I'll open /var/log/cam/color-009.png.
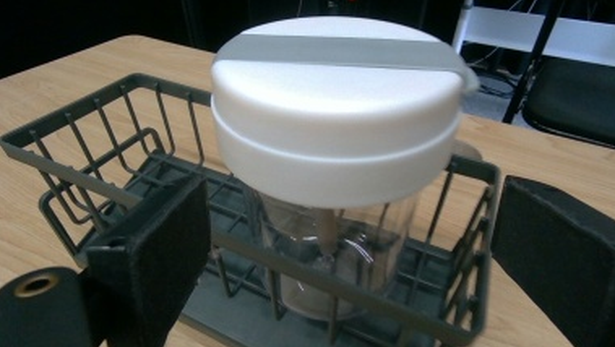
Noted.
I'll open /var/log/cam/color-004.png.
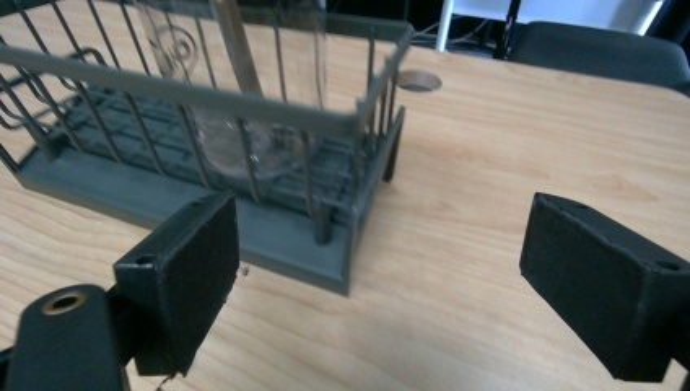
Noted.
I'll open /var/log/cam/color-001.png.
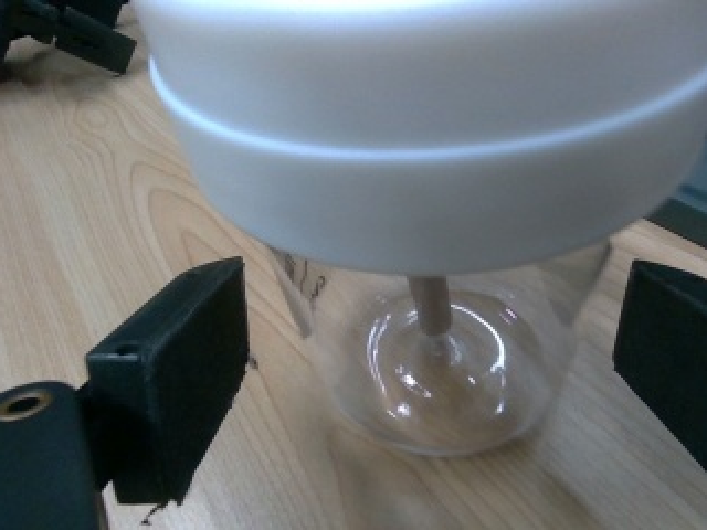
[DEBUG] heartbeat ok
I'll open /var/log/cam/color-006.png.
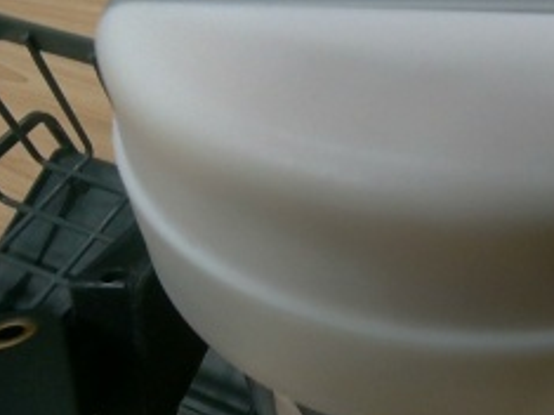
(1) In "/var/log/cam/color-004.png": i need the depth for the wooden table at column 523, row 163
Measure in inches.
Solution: 10
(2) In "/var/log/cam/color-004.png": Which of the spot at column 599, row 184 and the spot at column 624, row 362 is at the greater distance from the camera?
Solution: spot at column 599, row 184
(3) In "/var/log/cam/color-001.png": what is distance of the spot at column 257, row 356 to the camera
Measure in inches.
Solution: 6
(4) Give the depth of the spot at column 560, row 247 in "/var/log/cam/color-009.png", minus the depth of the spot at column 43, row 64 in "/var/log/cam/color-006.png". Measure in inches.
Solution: -5
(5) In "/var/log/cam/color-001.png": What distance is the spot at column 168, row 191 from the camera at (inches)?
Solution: 9
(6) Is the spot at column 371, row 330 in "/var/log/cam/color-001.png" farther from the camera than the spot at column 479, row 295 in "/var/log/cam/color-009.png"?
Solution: Yes
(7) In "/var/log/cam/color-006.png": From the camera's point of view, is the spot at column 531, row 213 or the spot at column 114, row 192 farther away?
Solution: spot at column 114, row 192
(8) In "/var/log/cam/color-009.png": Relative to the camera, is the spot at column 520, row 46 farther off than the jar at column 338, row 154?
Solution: Yes
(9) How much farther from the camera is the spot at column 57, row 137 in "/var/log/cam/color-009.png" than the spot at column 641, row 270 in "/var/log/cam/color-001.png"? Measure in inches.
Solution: 11
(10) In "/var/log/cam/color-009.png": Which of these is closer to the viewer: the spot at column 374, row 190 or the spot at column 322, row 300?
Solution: spot at column 374, row 190
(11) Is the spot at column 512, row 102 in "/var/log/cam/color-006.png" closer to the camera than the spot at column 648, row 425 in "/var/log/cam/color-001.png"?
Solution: Yes
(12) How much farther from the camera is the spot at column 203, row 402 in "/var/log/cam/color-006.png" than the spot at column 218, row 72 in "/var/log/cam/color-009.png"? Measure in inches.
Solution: 3
